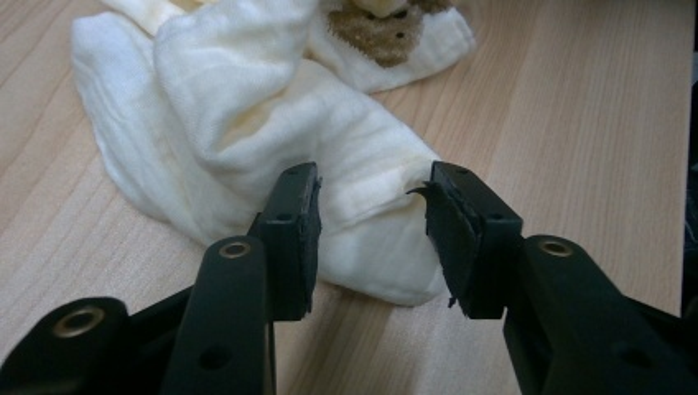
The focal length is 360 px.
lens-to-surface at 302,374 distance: 10.2 centimetres
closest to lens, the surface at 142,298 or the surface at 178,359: The surface at 178,359
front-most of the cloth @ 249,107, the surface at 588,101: The cloth @ 249,107
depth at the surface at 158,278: 10.5 centimetres
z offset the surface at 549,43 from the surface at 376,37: 3.8 centimetres
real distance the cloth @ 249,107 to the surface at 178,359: 5.5 centimetres
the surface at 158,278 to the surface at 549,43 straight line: 19.2 centimetres
